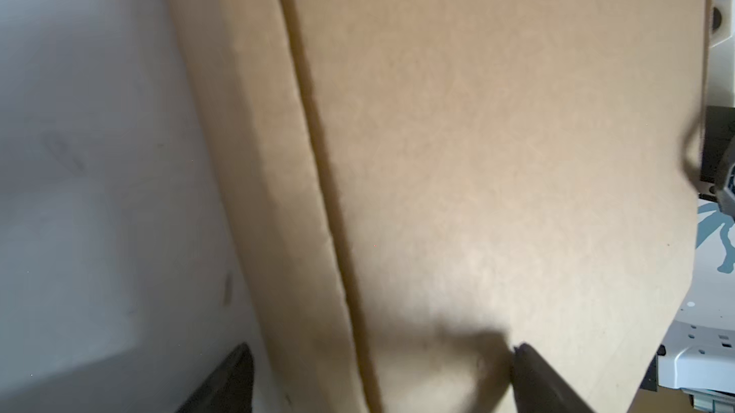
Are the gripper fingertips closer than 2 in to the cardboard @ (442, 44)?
No.
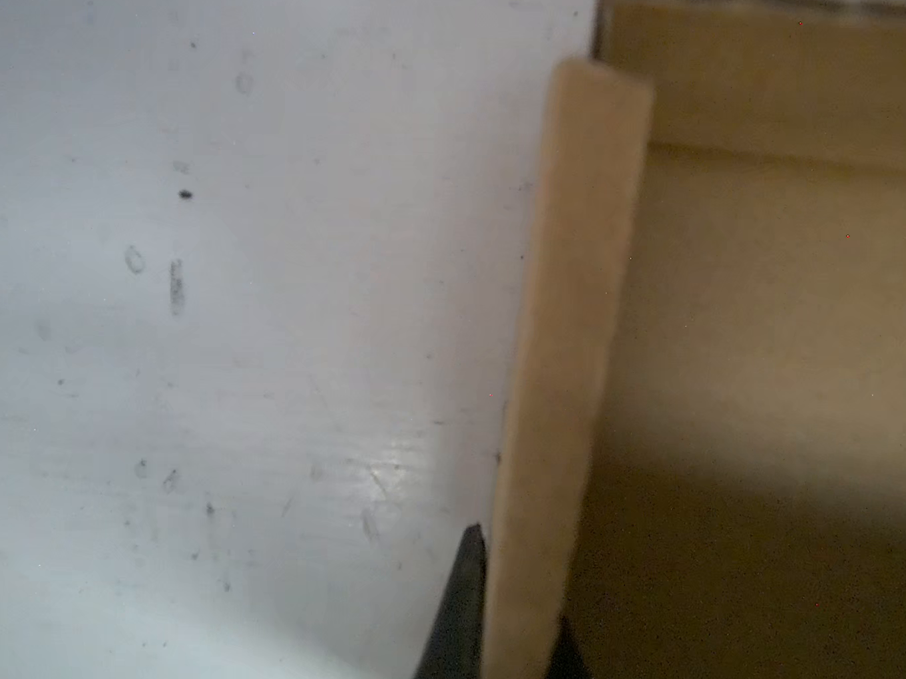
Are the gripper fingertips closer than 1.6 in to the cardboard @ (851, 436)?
No.
